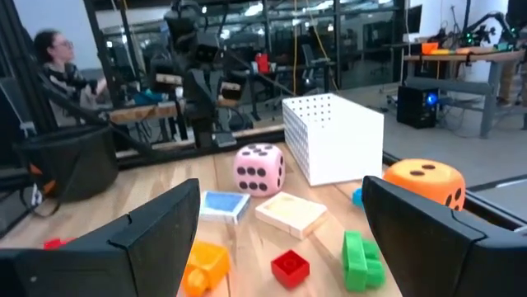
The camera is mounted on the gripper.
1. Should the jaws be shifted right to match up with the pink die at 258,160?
no
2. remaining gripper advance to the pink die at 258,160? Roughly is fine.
~34 cm
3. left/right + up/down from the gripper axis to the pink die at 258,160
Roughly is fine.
left 2 cm, down 13 cm
